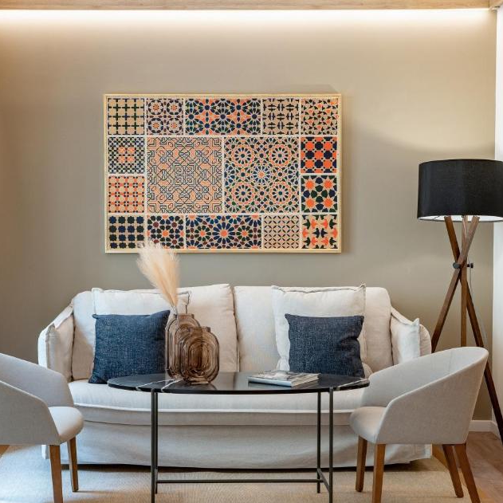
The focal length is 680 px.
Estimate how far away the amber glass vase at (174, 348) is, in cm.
302.9
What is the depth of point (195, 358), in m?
3.00
